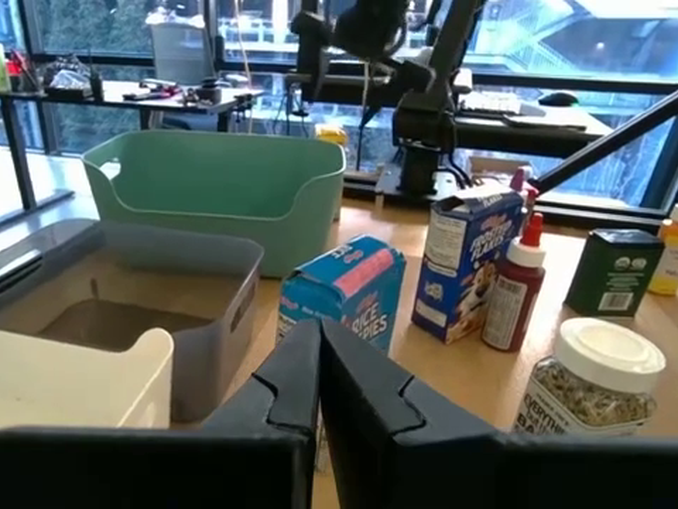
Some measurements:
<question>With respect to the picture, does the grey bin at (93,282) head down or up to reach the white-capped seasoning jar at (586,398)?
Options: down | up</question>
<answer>down</answer>
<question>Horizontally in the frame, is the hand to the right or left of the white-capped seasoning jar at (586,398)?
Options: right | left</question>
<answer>left</answer>
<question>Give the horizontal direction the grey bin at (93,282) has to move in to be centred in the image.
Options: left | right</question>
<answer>right</answer>
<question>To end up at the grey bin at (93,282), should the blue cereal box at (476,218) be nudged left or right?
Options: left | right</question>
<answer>left</answer>
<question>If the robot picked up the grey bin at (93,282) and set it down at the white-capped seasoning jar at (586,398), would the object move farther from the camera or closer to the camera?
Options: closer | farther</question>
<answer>closer</answer>
